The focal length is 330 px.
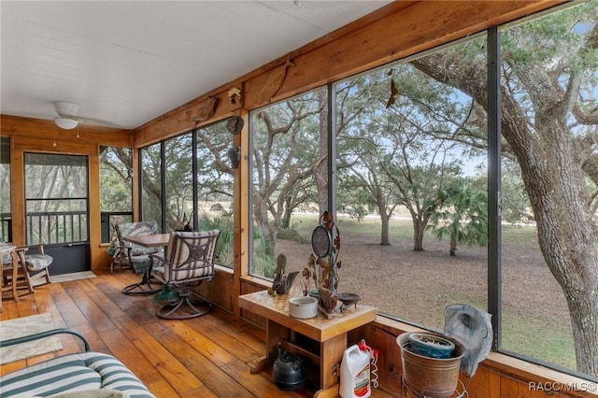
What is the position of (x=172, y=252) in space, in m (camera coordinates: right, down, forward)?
(-1.31, 0.55, 3.36)

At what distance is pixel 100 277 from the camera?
530cm

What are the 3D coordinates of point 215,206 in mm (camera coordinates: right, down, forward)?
(-1172, 98, 4570)

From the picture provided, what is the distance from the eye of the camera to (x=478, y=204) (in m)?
2.18

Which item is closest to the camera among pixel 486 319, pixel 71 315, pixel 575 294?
pixel 486 319

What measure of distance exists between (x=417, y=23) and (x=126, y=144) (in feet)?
18.8

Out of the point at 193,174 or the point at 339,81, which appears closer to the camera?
the point at 339,81

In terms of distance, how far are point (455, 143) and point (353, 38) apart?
107 centimetres

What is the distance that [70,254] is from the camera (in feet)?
18.4

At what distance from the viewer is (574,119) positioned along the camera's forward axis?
1.89m

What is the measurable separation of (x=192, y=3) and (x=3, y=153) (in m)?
4.89

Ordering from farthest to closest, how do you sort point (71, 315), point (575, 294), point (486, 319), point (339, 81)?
point (71, 315) > point (339, 81) > point (575, 294) > point (486, 319)

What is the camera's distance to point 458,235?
7.73 feet

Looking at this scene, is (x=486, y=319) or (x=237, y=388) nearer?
(x=486, y=319)

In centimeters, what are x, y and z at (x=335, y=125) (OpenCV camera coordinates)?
(30, -59, 262)

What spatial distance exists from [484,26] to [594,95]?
729 millimetres

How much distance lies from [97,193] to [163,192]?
1.32 meters

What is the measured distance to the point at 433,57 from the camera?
8.19 feet

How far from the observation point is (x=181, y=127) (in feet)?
15.0

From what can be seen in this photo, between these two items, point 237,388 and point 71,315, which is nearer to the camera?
point 237,388

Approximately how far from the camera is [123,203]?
620 cm

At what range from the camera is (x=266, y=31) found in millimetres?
2441

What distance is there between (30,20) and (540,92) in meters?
3.43
